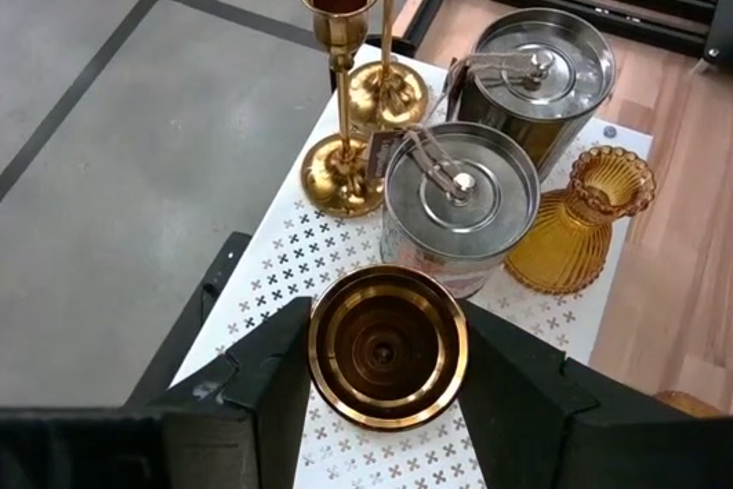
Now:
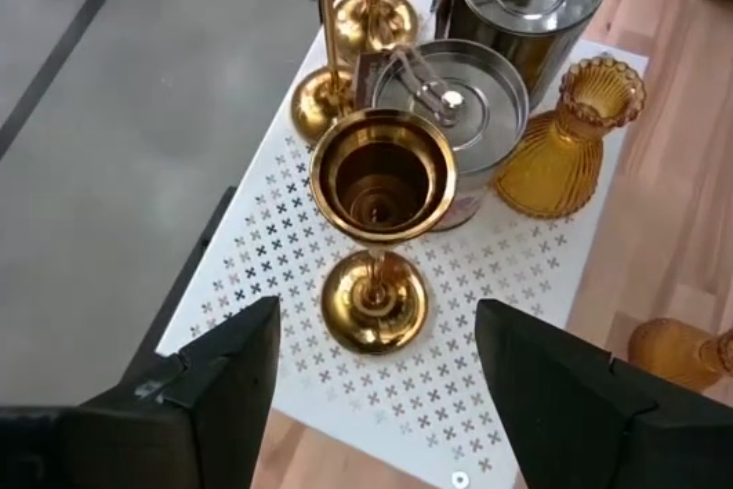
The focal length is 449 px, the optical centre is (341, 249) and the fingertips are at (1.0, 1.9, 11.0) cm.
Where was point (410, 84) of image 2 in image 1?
[423, 164]
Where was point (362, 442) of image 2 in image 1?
out of view
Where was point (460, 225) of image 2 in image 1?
[468, 298]
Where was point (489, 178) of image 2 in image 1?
[499, 260]
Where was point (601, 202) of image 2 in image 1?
[610, 278]
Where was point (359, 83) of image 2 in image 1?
[371, 158]
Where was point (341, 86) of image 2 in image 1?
[352, 155]
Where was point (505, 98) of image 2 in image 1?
[517, 181]
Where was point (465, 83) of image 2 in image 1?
[477, 164]
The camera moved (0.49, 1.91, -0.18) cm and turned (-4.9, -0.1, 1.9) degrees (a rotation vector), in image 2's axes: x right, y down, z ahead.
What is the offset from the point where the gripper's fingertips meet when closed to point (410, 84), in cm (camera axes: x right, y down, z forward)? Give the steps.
Match in image 1: (423, 164)
Lens distortion: small
Without the rotation = (423, 164) rotated by (4.9, 0.1, -1.9) degrees = (422, 121)
Disparity in y = 121 − 84 = 37 px
Pixels from centre = 121 − 249 = -128 px
Depth = (focal length × move down − pixels from centre × move ahead) / disparity = (449 × 1.91 − (-128) × (-0.18)) / 37 = (857.59 − 23.04) / 37 = 834.55 / 37 = 22.6 cm
Right of the camera = (x − centre x) × depth / focal length = (410 − 341) × 22.6 / 449 = 3.5 cm
Down from the camera = (y − centre y) × depth / focal length = (84 − 249) × 22.6 / 449 = -8.3 cm
Offset = (right, down, depth) − fingertips = (3.5, -8.3, 22.6) − (1.0, 1.9, 11.0) = (2.5, -10.2, 11.6) cm
Would closing now pinch that exact spot? no
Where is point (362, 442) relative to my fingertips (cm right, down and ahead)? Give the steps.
Match in image 1: out of view, so can't triangulate
Depth by eye ≈ 26.4 cm
Right of the camera ≈ 1.2 cm
Down from the camera ≈ 11.5 cm
Offset = (right, down, depth) − fingertips = (1.2, 11.5, 26.4) − (1.0, 1.9, 11.0) = (0.2, 9.6, 15.4) cm
Would closing now pinch that exact spot? no
